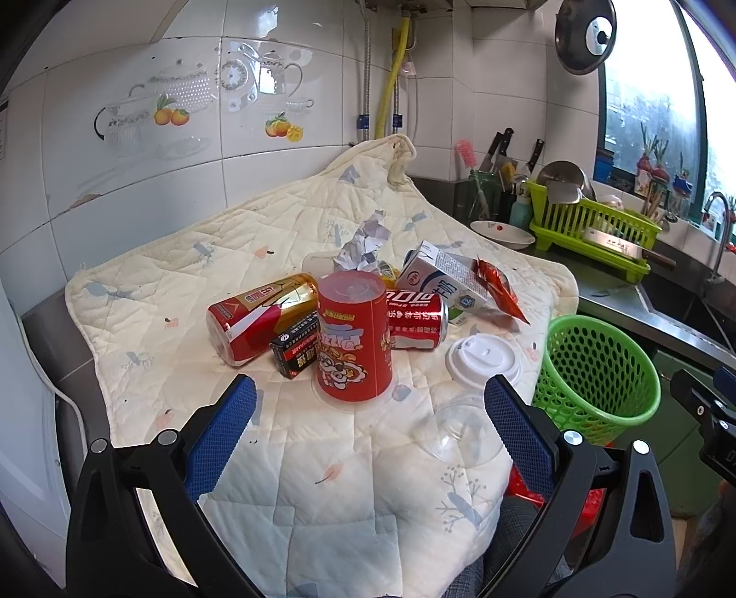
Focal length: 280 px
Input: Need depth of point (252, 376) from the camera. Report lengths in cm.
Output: 28.7 centimeters
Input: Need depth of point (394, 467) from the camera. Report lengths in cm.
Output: 20.5 centimeters
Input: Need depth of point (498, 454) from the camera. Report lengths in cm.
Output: 20.9 centimeters
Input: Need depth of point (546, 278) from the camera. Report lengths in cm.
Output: 48.6 centimeters
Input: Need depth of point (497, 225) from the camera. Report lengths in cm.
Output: 76.0 centimeters
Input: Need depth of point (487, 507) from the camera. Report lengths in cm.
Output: 16.8 centimeters
